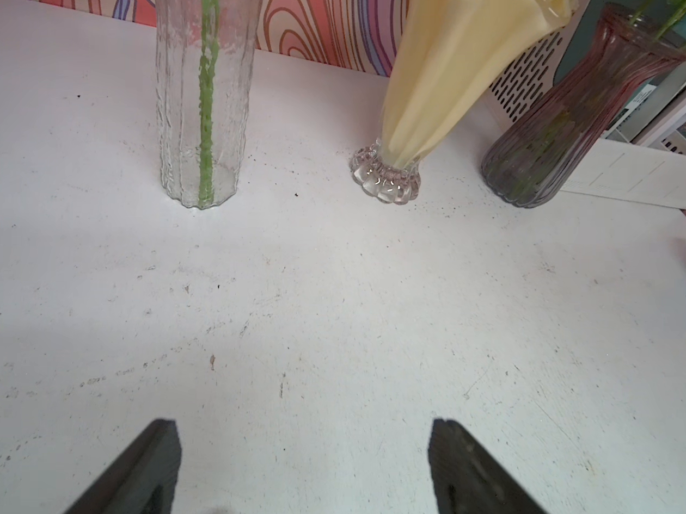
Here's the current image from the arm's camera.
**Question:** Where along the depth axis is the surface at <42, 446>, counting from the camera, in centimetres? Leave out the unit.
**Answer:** 20.5

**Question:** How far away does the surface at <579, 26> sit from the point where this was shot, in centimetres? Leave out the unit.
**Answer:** 53.4

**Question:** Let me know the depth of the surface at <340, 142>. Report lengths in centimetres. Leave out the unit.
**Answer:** 47.5

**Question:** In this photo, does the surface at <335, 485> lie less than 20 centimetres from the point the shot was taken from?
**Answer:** no

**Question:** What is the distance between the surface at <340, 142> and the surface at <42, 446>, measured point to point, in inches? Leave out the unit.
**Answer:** 16.0

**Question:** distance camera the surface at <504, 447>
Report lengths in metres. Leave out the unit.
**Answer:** 0.319

